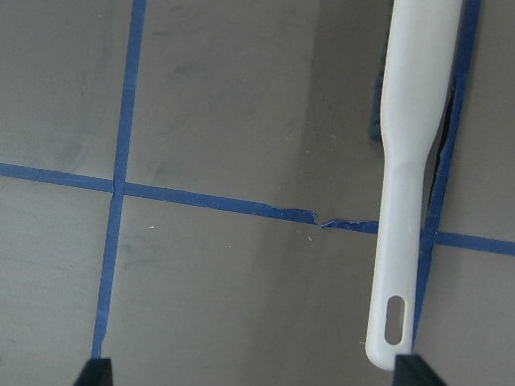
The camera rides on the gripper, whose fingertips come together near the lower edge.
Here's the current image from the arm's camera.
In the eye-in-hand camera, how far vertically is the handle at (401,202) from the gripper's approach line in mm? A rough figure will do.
46 mm up.
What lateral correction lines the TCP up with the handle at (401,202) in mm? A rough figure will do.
99 mm to the right.
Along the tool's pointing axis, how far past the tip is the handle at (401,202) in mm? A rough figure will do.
122 mm.
